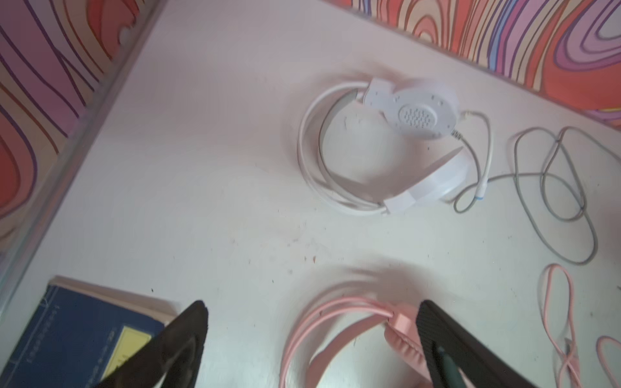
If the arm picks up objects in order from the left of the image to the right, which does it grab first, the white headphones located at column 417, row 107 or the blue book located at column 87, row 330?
The blue book.
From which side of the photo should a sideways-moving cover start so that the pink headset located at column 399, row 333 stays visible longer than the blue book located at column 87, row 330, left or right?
Left.
